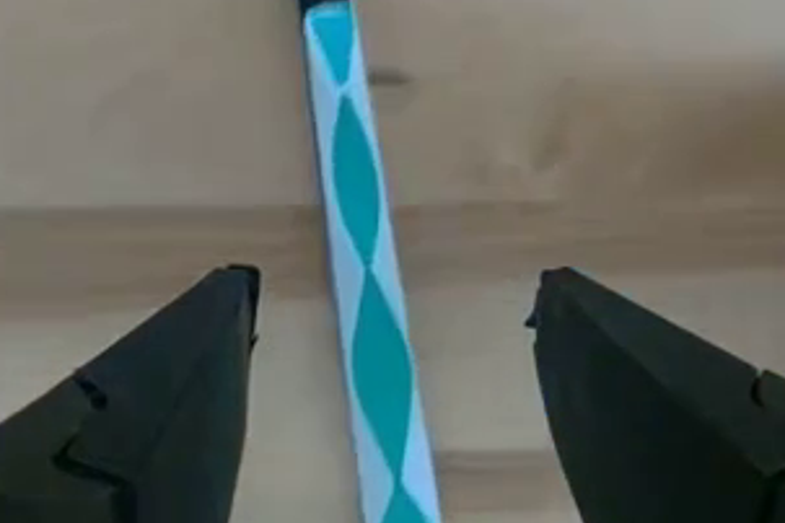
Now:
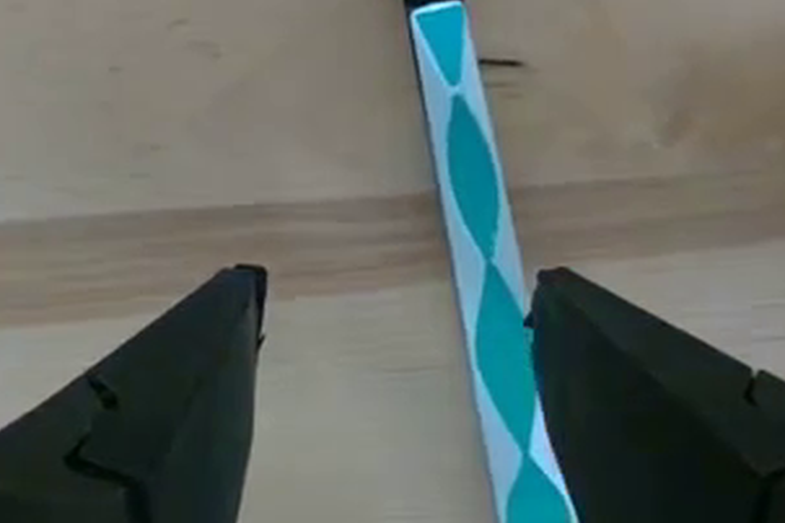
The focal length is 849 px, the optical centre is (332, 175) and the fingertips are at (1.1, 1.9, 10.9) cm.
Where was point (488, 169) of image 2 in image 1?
[371, 179]
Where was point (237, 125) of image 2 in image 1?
[125, 123]
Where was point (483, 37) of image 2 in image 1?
[371, 52]
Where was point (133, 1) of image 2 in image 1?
out of view
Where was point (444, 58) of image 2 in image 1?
[334, 59]
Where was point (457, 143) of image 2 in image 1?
[342, 148]
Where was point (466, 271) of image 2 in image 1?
[346, 287]
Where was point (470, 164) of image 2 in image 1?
[354, 172]
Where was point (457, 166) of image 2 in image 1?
[341, 174]
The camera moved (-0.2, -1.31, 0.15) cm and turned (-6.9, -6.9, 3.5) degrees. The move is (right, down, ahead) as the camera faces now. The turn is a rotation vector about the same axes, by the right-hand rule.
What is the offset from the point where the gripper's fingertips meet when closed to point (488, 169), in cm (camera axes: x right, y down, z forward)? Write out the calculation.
In image 1: (371, 179)
Lens distortion: small
Corrected for the turn = (371, 179) rotated by (6.9, 6.9, -3.5) degrees = (472, 70)
Parallax in y = 70 - 169 = -99 px
Pixels from centre = 70 - 175 = -105 px
Depth = (focal length * move down - pixels from centre * move ahead) / parallax = (849 * (-1.31) - (-105) * 0.15) / (-99) = (-1112.19 - (-15.75)) / (-99) = -1096.44 / (-99) = 11.1 cm
Right of the camera = (x - centre x) * depth / focal length = (488 - 332) * 11.1 / 849 = 2.0 cm
Down from the camera = (y - centre y) * depth / focal length = (169 - 175) * 11.1 / 849 = -0.1 cm
Offset = (right, down, depth) - fingertips = (2.0, -0.1, 11.1) - (1.1, 1.9, 10.9) = (0.9, -2.0, 0.2) cm
Between the fingers? maybe
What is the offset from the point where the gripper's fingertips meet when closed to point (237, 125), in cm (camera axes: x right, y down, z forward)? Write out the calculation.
In image 1: (125, 123)
Lens distortion: small
Corrected for the turn = (125, 123) rotated by (6.9, 6.9, -3.5) degrees = (223, 31)
Parallax in y = 31 - 125 = -94 px
Pixels from centre = 31 - 175 = -144 px
Depth = (focal length * move down - pixels from centre * move ahead) / parallax = (849 * (-1.31) - (-144) * 0.15) / (-94) = (-1112.19 - (-21.6)) / (-94) = -1090.59 / (-94) = 11.6 cm
Right of the camera = (x - centre x) * depth / focal length = (237 - 332) * 11.6 / 849 = -1.3 cm
Down from the camera = (y - centre y) * depth / focal length = (125 - 175) * 11.6 / 849 = -0.7 cm
Offset = (right, down, depth) - fingertips = (-1.3, -0.7, 11.6) - (1.1, 1.9, 10.9) = (-2.4, -2.6, 0.7) cm
Between the fingers? no
